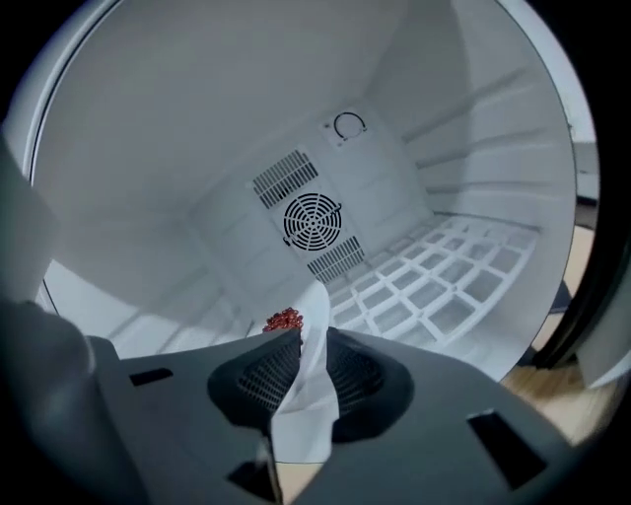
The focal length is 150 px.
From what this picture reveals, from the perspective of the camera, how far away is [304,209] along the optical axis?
0.650 feet

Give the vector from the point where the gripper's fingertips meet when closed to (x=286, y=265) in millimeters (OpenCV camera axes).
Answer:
(-37, -36, 118)

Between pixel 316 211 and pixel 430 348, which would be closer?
pixel 430 348

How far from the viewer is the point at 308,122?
166 mm

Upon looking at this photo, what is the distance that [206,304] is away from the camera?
16.7 cm

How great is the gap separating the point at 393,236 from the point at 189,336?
30.3 centimetres

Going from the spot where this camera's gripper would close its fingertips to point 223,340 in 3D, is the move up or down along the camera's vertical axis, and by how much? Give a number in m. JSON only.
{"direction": "down", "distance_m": 0.059}

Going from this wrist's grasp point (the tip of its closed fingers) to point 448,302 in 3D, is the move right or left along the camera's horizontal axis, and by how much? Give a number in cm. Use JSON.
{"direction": "right", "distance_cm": 10.4}

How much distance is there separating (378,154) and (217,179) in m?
0.232

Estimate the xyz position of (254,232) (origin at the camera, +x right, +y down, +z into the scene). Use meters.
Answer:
(-0.087, -0.032, 0.206)

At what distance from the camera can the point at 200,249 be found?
0.654ft

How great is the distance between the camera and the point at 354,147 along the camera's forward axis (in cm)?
17.9

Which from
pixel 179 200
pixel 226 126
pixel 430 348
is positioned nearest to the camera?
pixel 430 348

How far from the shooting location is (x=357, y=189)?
7.75 inches

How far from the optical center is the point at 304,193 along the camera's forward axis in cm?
19.5

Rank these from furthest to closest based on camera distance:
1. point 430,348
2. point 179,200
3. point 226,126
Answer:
point 179,200 → point 226,126 → point 430,348

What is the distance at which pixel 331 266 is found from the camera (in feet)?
0.751

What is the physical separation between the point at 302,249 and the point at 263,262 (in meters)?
0.063

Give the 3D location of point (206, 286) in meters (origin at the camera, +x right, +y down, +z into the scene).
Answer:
(-0.153, 0.045, 0.181)

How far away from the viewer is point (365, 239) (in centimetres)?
21.9

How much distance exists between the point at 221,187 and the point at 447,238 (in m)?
0.302

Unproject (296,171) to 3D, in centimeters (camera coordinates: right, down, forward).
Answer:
(-2.5, -11.3, 18.6)

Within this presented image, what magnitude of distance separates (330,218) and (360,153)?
103 millimetres

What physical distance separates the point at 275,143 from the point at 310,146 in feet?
0.156

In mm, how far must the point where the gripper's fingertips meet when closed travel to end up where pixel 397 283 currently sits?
99

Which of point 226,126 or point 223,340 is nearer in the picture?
point 226,126

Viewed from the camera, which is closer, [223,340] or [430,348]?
[430,348]
